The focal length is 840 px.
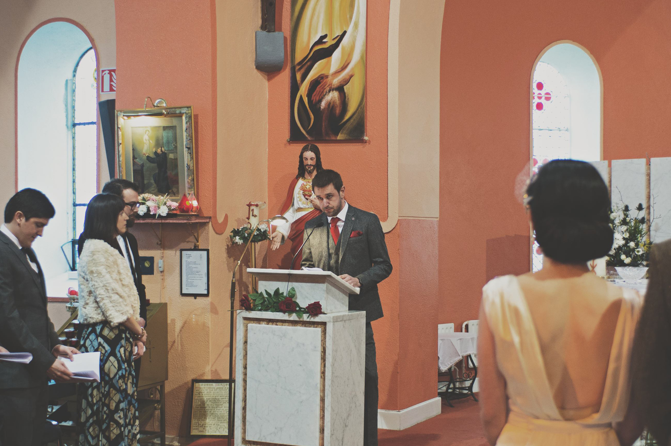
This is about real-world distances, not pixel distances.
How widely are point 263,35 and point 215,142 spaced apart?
108 cm

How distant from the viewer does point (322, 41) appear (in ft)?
22.6

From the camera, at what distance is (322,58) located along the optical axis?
6.87 meters

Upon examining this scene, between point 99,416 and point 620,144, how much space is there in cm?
704

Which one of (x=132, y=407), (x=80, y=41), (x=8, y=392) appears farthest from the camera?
(x=80, y=41)

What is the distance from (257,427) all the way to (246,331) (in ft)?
1.89

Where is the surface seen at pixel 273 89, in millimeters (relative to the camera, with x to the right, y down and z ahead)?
(-514, -1109, 7061)

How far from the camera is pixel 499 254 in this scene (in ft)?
30.4

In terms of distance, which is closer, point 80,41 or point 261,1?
point 261,1

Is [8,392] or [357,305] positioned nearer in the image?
[8,392]

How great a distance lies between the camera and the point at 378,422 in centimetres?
648

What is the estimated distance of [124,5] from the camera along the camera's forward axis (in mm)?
6789

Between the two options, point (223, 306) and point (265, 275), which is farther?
point (223, 306)

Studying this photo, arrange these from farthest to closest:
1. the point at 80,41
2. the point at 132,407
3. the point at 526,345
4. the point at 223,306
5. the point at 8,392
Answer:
the point at 80,41 → the point at 223,306 → the point at 132,407 → the point at 8,392 → the point at 526,345

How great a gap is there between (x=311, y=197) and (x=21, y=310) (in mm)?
2569

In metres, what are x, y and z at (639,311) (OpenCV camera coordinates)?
(0.71, 0.21, 1.96)

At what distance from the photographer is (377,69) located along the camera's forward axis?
6.71 m

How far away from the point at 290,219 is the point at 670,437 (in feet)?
16.1

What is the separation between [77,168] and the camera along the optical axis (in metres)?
9.00

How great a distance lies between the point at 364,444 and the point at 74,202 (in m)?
4.84

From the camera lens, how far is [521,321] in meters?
1.97

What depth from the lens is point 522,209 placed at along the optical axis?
935 cm

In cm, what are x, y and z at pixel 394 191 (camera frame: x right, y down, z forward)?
(47, -25, 662)
